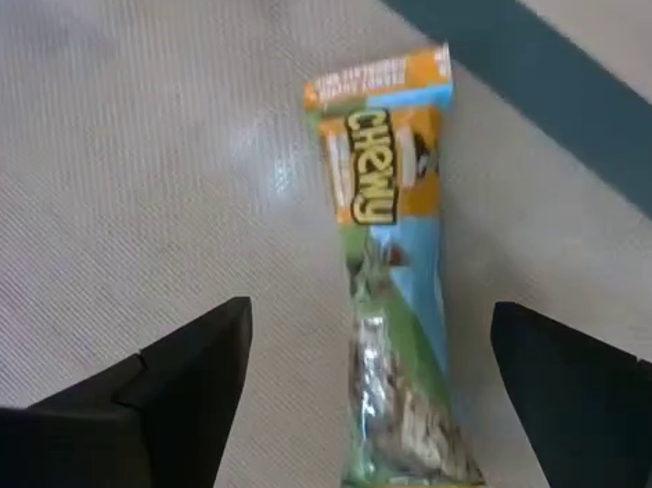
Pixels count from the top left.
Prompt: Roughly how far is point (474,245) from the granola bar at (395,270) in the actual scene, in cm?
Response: approximately 4 centimeters

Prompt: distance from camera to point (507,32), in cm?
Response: approximately 14 centimeters

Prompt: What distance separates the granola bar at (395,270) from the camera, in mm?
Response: approximately 124 millimeters

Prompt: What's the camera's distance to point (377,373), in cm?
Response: approximately 13 centimeters

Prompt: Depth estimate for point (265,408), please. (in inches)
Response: approximately 6 inches

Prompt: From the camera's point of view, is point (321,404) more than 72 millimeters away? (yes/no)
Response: yes

